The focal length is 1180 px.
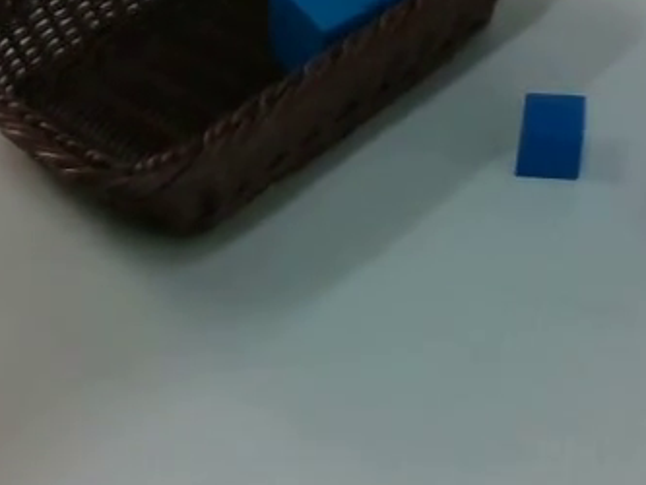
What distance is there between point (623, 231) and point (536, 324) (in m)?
0.070

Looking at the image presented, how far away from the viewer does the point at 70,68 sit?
0.627 m

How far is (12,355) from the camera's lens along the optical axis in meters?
0.510

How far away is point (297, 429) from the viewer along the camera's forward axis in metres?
0.472

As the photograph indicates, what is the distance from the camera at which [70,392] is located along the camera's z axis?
49.3 cm

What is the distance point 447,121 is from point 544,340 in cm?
15.0

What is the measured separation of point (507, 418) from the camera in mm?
469

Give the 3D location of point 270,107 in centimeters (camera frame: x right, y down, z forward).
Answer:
(-2.2, -5.7, 50.7)

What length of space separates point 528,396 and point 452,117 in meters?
0.179

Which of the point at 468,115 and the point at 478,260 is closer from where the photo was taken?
the point at 478,260

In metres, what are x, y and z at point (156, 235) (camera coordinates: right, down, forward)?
(-0.078, -0.003, 0.555)

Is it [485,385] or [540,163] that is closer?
[485,385]

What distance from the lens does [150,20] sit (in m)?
0.653

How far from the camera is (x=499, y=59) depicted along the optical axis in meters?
0.635

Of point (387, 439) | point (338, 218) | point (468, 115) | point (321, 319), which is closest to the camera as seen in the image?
point (387, 439)

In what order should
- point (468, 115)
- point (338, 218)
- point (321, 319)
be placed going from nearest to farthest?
point (321, 319) → point (338, 218) → point (468, 115)

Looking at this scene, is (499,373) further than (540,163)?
No

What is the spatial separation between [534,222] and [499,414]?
0.370 feet

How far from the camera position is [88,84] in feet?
2.049

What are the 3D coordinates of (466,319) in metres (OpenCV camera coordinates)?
(0.062, 0.033, 0.507)

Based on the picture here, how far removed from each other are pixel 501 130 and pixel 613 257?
0.099 meters

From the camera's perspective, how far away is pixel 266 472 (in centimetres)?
45.8

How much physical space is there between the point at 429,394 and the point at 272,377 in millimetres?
66
